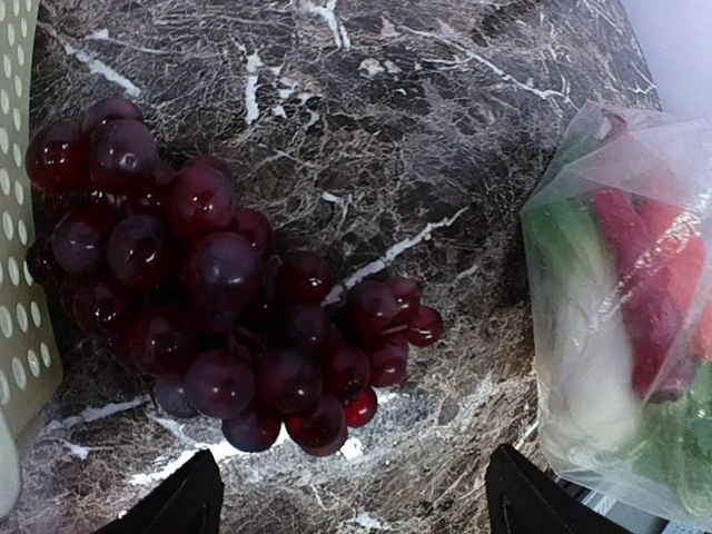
How far does the point at (x=322, y=181) lie from the point of view of this shot? Give it in centimeters. Tell me briefly. -> Somewhere near 17.8 cm.
Quick one: depth of the point at (x=431, y=377)? Give it in centimeters. Answer in a sentence. -> It's 20.1 cm away.
Estimate depth: the point at (x=308, y=408). Give it in centimeters. Tell me briefly. -> About 11.3 cm.
For this image, determine the depth of the point at (x=73, y=244). Give it in centimeters. Answer in a sentence. -> Its depth is about 8.7 cm.
Between the point at (x=15, y=267) and the point at (x=299, y=73), which is further from where the shot was taken? Tell me briefly. -> The point at (x=299, y=73), by depth.
